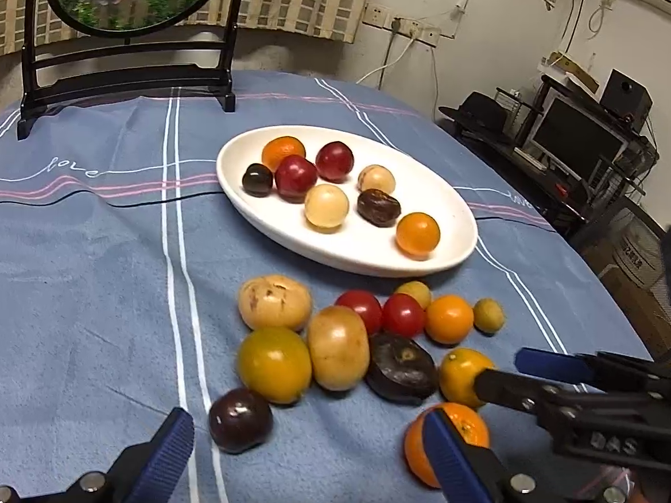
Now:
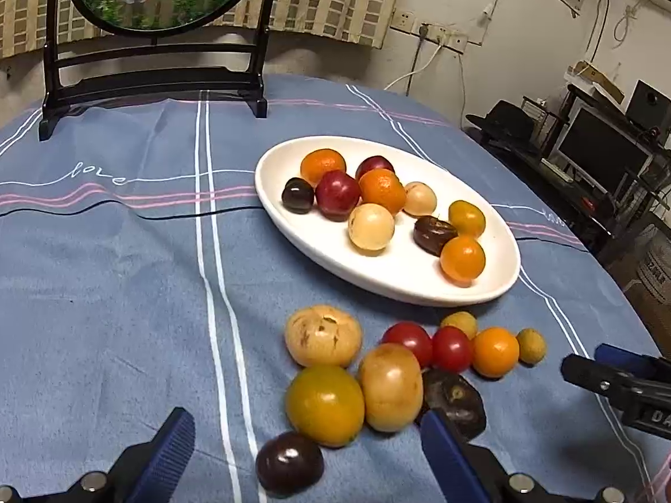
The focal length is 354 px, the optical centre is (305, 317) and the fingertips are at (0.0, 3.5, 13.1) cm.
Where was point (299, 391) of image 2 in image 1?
[248, 350]
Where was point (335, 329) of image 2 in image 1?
[283, 294]
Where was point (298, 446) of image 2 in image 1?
[247, 402]
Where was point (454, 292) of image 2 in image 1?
[408, 263]
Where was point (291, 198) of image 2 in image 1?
[251, 183]
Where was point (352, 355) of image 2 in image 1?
[301, 319]
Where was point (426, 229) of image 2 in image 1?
[382, 207]
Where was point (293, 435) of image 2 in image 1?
[243, 391]
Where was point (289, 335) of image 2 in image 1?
[240, 301]
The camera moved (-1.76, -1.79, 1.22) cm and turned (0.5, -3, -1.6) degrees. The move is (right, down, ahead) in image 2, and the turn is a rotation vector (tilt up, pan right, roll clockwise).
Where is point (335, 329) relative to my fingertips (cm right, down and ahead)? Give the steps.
Same point in image 1: (283, 294)
Lens distortion: small
Without the rotation = (283, 294) rotated by (-0.5, 3, 1.6) degrees = (302, 297)
Disparity in x = 302 − 335 = -33 px
Pixels from centre = 302 − 305 = -3 px
Depth = (focal length × move right − pixels from centre × move ahead) / disparity = (354 × (-1.76) − (-3) × 1.22) / (-33) = (-623.04 − (-3.66)) / (-33) = -619.38 / (-33) = 18.8 cm
Right of the camera = (x − centre x) × depth / focal length = (335 − 305) × 18.8 / 354 = 1.6 cm
Down from the camera = (y − centre y) × depth / focal length = (329 − 317) × 18.8 / 354 = 0.6 cm
Offset = (right, down, depth) − fingertips = (1.6, 0.6, 18.8) − (0.0, 3.5, 13.1) = (1.6, -2.9, 5.7) cm
Would closing now pinch that exact spot? no
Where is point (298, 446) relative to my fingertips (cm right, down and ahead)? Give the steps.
Same point in image 1: (247, 402)
Lens distortion: too large to triangulate
Estimated depth ≈ 15.0 cm
Right of the camera ≈ -0.3 cm
Down from the camera ≈ 5.7 cm
Offset = (right, down, depth) − fingertips = (-0.3, 5.7, 15.0) − (0.0, 3.5, 13.1) = (-0.3, 2.2, 1.9) cm
Would closing now pinch that exact spot? no
